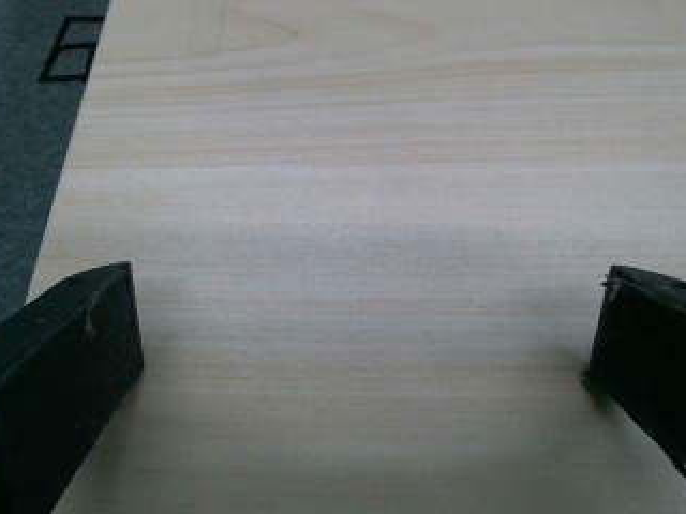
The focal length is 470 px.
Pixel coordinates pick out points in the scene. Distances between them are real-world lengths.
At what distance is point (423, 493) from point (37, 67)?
3.670ft

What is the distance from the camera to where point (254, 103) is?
140 mm

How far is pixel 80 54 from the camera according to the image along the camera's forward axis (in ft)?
3.021

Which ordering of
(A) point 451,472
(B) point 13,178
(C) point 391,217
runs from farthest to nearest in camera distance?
(B) point 13,178 > (C) point 391,217 > (A) point 451,472

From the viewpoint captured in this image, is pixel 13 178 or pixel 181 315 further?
pixel 13 178

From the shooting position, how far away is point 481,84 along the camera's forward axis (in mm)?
143

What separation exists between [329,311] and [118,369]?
0.049m

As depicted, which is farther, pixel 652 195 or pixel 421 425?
pixel 652 195

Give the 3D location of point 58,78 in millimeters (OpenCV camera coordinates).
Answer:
(-564, -356, 895)

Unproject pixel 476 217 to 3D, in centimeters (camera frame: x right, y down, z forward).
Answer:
(3.5, -1.0, 12.3)

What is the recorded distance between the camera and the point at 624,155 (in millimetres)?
131

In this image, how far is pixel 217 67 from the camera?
0.147 m

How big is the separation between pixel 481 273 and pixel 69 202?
0.370 feet

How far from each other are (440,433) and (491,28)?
0.127 m

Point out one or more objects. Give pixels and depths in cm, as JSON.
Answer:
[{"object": "floor marking", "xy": [73, 48], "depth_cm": 92.6}]

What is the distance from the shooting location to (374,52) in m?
0.149

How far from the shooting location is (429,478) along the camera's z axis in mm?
98

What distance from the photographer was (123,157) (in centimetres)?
13.2
